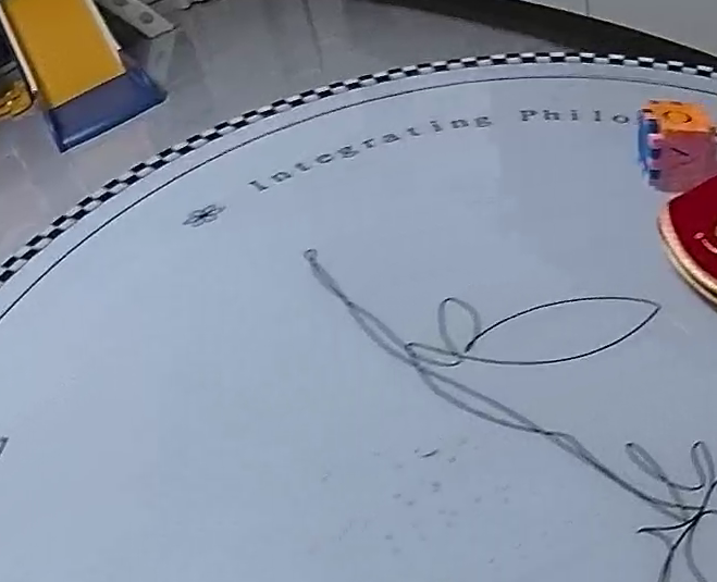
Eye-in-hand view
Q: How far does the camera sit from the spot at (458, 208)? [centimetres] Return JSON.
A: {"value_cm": 35.7}
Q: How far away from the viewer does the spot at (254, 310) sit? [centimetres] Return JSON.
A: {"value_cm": 32.0}
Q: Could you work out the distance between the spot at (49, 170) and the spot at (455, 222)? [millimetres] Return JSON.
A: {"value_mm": 1772}
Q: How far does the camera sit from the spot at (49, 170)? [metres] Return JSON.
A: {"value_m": 1.806}
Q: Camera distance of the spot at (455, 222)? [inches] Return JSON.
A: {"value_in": 13.7}
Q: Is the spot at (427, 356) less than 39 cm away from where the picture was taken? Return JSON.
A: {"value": true}
